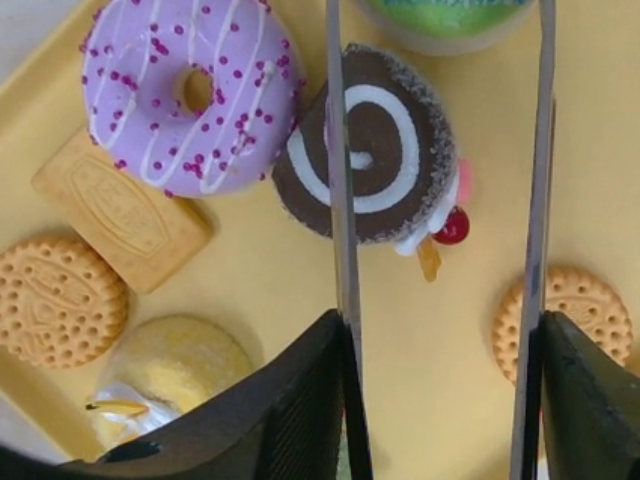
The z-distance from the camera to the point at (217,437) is 8.2 cm.
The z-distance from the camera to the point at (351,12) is 21.9 cm.
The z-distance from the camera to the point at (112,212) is 24.2 cm.
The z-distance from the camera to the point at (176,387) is 22.7 cm.
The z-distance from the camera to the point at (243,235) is 24.2 cm.
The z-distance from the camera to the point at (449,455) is 24.3 cm.
